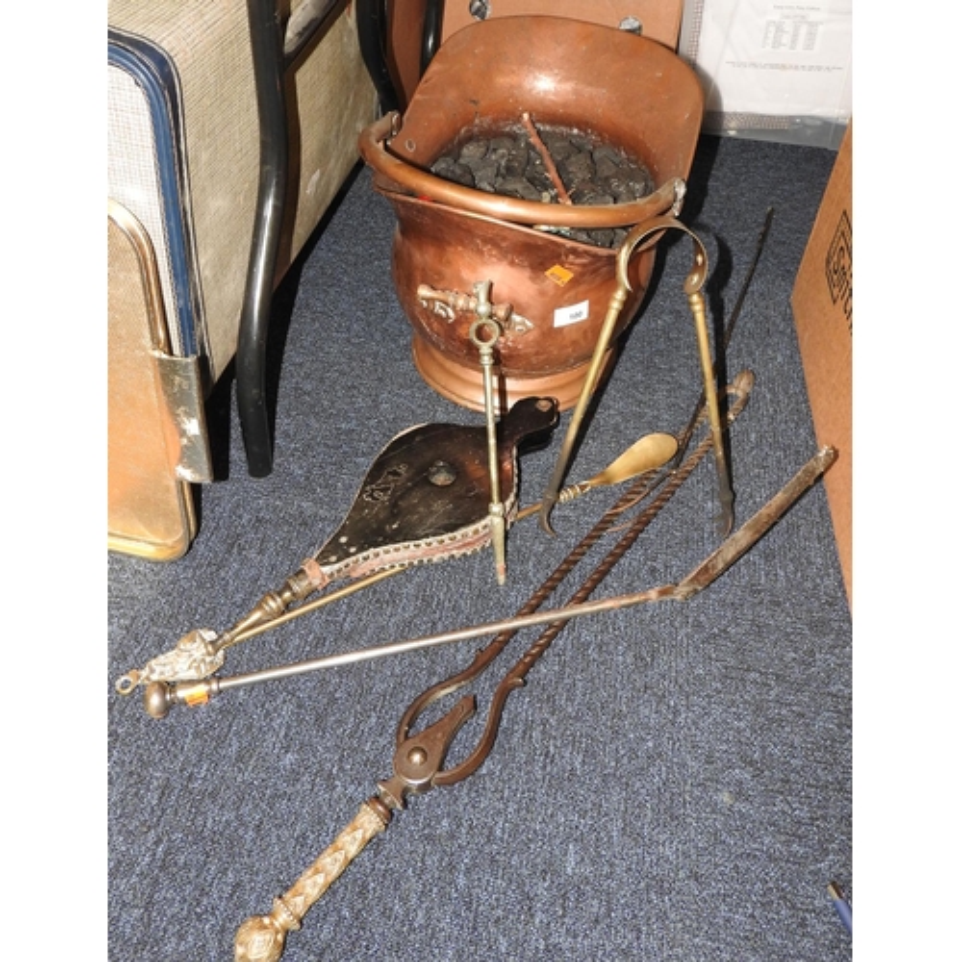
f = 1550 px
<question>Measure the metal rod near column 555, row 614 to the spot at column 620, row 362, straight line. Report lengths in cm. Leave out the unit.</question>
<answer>42.6</answer>
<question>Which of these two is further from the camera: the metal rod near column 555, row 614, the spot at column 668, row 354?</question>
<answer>spot at column 668, row 354</answer>
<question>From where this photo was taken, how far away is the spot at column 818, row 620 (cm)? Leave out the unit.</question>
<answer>140.4</answer>
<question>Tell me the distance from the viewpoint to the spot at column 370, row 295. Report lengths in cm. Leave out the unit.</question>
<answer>170.0</answer>
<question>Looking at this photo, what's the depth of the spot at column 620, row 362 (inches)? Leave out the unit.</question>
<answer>64.6</answer>
